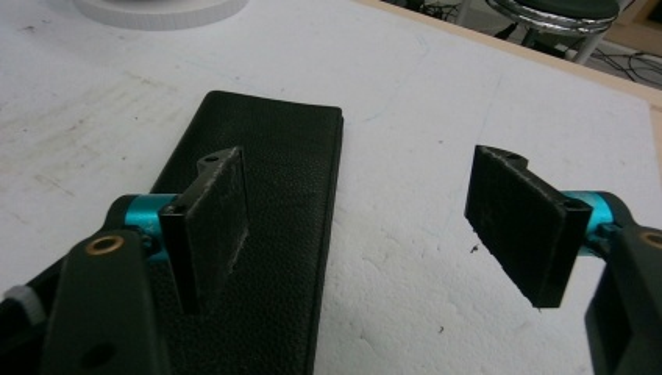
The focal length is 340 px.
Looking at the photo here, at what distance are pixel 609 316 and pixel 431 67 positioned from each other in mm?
271

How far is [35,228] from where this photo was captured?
0.167 m

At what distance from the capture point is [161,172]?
0.596 feet

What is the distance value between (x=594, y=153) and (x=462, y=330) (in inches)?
7.21

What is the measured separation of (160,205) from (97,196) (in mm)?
131

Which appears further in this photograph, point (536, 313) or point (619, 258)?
point (536, 313)

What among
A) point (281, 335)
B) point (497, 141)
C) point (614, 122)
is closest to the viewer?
point (281, 335)

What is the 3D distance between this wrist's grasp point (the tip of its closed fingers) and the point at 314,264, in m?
0.051

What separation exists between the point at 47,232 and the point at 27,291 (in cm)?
13.3

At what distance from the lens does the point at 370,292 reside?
161mm

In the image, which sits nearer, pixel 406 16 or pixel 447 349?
pixel 447 349

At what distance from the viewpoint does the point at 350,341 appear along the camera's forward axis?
14.6cm

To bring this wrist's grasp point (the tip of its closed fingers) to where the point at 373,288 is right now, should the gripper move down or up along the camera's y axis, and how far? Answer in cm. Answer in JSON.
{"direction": "down", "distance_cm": 4.2}

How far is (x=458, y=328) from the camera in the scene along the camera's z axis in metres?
0.154

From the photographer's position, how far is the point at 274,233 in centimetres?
16.1

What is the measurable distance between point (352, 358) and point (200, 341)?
6.2cm

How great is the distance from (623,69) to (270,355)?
2372mm

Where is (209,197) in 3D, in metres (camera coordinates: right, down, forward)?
(-0.029, 0.003, 0.082)

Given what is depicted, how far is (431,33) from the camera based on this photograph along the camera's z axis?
0.344 meters

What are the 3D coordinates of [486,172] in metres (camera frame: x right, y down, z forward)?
(0.047, -0.004, 0.102)

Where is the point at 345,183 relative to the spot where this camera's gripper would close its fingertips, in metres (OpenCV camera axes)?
(0.000, -0.009, 0.092)

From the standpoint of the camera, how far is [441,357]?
0.145 m

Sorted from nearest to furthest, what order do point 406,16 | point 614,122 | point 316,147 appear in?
point 316,147 < point 614,122 < point 406,16

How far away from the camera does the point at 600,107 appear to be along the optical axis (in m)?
0.285

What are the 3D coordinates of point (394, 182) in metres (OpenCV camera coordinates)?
(0.039, -0.003, 0.209)

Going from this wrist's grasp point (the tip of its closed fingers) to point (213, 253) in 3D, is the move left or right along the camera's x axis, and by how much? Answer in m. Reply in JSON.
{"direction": "left", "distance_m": 0.037}

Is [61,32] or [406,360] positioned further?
[61,32]
